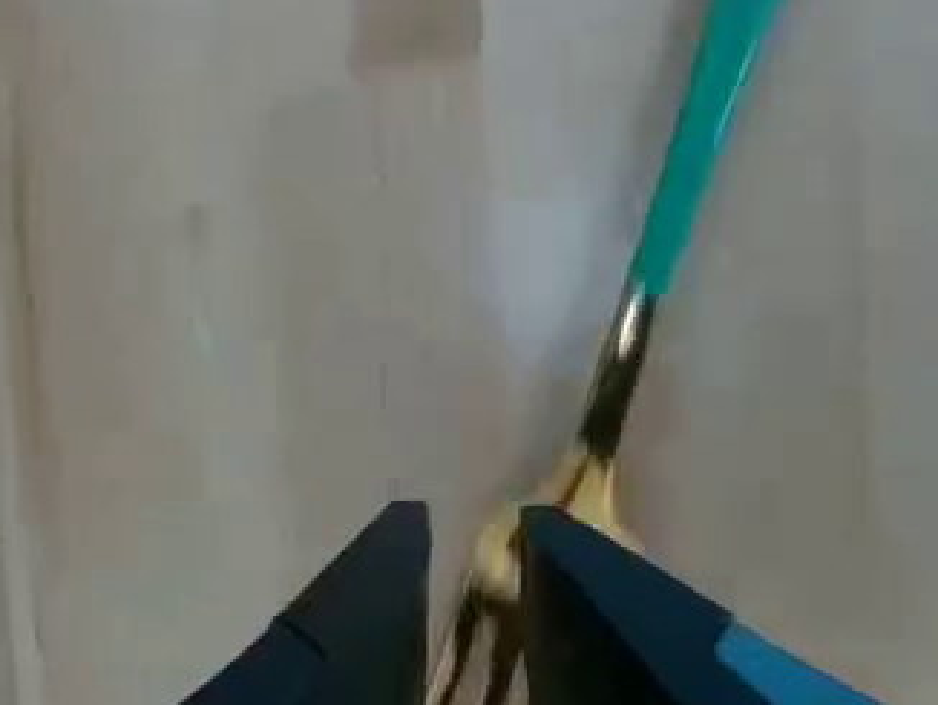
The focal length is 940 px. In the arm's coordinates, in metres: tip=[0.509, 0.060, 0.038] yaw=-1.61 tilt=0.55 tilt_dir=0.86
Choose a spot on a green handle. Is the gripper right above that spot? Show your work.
Green handle: pixel (717, 82)
Where the gripper would land: (567, 523)
Offset right in the image ≈ 0.021 m
Offset up in the image ≈ 0.058 m
Image right, in the arm's axes = (cos(yaw), sin(yaw)) = (cos(-1.61), sin(-1.61)) = (-0.039, -0.999)
Image up, in the arm's axes = (-sin(yaw), cos(yaw)) = (0.999, -0.039)
Move = offset right × image right + offset up × image up = 0.021 × (-0.039, -0.999) + 0.058 × (0.999, -0.039) = (0.057, -0.023) m
Target = tip + move = (0.509, 0.060) + (0.057, -0.023) = (0.566, 0.037) m
Distance to move = √(0.057² + (-0.023)²) = 0.061 m
Lined up (within 0.02 m)? 0.061 ≥ 0.02, so no
